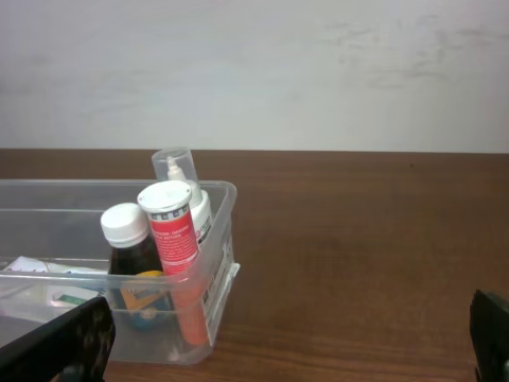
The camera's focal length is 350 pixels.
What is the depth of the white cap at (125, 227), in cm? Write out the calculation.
True size ≈ 3.3 cm
Endpoints: (118, 205), (131, 245)
Size in the image = √((131 - 118)² + (245 - 205)²) = 42 px
Distance from the camera = focal length × true size / size in the image = 350 × 3.3 / 42 = 27.5 cm
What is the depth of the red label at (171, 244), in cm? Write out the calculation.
True size ≈ 2.5 cm
Endpoints: (157, 248), (195, 239)
Size in the image = √((195 - 157)² + (248 - 239)²) = 39 px
Distance from the camera = focal length × true size / size in the image = 350 × 2.5 / 39 = 22.4 cm
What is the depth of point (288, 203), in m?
0.476
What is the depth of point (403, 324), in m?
0.293
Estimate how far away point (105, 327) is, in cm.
8.7
